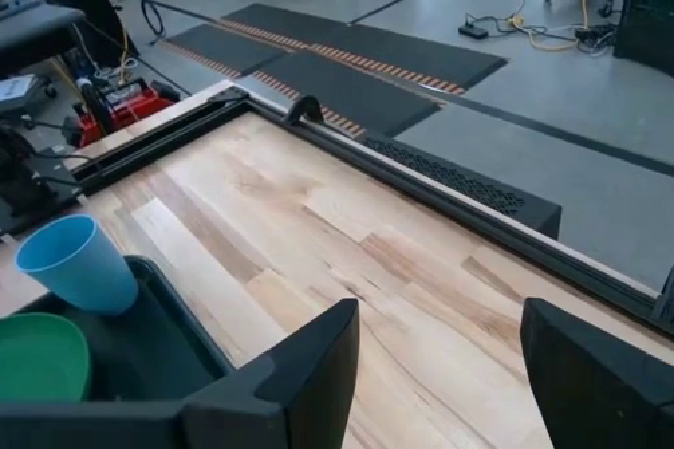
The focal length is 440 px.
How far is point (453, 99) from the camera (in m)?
2.370
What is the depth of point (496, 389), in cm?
37.9
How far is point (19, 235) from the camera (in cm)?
62.7
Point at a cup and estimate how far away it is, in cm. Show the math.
Pixel: (78, 259)
Edge pixels: (61, 298), (104, 233)
Apparent size = sqrt((104 - 61)^2 + (298 - 233)^2) = 78 px
Physical size: about 7.9 cm
Depth = focal length * physical size / apparent size = 440 * 7.9 / 78 = 44.6 cm
